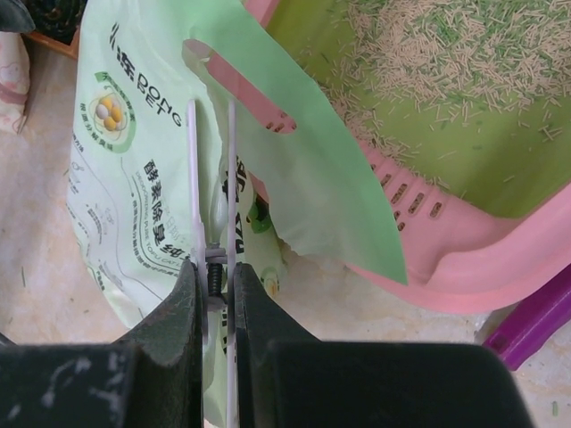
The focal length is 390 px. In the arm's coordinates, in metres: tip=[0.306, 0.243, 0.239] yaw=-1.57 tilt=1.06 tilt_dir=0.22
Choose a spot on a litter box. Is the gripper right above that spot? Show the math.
Litter box: at (491, 242)
Spot straight below the gripper: (320, 272)
Error right in the image ≈ 0.115 m
Error up in the image ≈ 0.017 m
Image right, in the arm's axes = (cos(yaw), sin(yaw)) = (cos(-1.57), sin(-1.57)) = (0.001, -1.000)
Image up, in the arm's axes = (-sin(yaw), cos(yaw)) = (1.000, 0.001)
Move = error right · image right + error up · image up = 0.115 · (0.001, -1.000) + 0.017 · (1.000, 0.001) = (0.017, -0.115) m
New position = tip + move = (0.306, 0.243) + (0.017, -0.115) = (0.323, 0.128) m
Distance to move = √(0.017² + (-0.115)²) = 0.116 m
Lined up (within 0.02 m)? 0.116 ≥ 0.02, so no
